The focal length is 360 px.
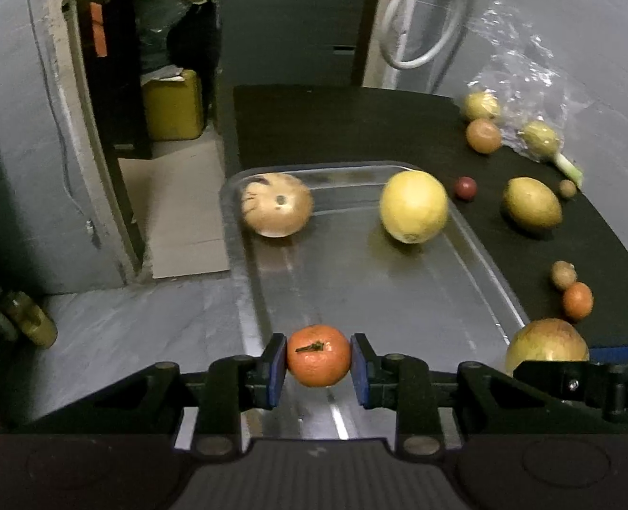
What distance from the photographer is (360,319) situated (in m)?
0.239

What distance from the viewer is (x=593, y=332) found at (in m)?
0.250

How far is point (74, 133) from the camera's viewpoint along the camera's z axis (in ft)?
2.161

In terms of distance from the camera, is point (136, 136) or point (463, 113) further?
point (136, 136)

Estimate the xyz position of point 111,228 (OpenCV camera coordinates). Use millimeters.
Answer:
(-581, -78, 894)

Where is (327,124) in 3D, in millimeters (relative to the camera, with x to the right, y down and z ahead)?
(17, -159, 411)

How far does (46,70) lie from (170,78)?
0.908m

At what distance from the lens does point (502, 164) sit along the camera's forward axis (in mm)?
413

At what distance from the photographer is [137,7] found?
1.195m

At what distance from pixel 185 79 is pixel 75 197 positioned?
0.853 m

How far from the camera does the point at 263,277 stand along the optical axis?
25.1 cm

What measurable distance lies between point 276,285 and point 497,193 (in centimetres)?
28.0

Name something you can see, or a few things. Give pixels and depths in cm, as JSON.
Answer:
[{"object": "small orange mandarin", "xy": [318, 355], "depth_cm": 13.9}, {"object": "yellow lemon", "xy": [413, 206], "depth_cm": 25.4}, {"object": "tan round fruit", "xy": [276, 205], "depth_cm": 25.1}, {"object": "metal tray", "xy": [468, 233], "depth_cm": 28.7}, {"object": "mango", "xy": [547, 343], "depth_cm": 14.9}]

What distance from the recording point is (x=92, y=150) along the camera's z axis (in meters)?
0.716

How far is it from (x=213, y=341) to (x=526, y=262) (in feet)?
2.961

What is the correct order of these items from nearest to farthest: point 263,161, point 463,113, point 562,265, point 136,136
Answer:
1. point 562,265
2. point 263,161
3. point 463,113
4. point 136,136

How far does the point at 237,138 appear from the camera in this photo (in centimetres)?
36.8

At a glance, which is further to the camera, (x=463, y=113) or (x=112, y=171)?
(x=112, y=171)
